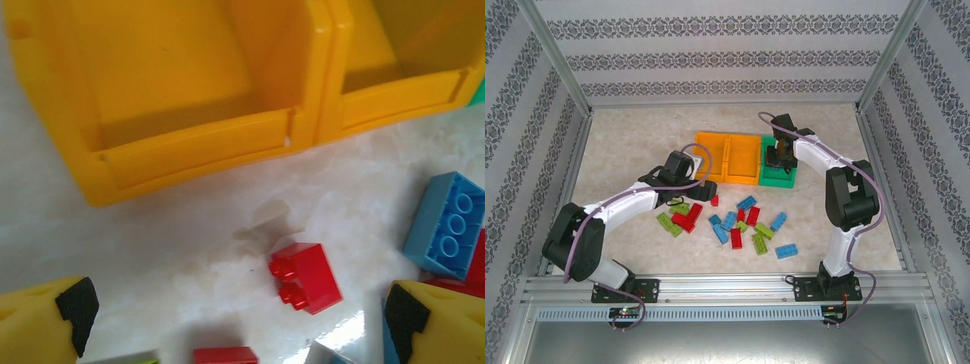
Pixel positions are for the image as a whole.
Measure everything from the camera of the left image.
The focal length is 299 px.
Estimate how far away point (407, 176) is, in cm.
21.5
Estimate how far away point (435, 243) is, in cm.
18.8
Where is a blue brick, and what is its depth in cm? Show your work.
Pixel: (447, 223)
Endpoints: (431, 272), (463, 175)
Size in pixels = √((463 - 431)² + (272 - 175)²) = 102 px
Actual size ≈ 6.7 cm
Depth = focal length × actual size / size in pixels = 299 × 6.7 / 102 = 19.6 cm
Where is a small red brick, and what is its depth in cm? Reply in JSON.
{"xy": [305, 277], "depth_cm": 15.3}
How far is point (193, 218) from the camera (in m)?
0.177
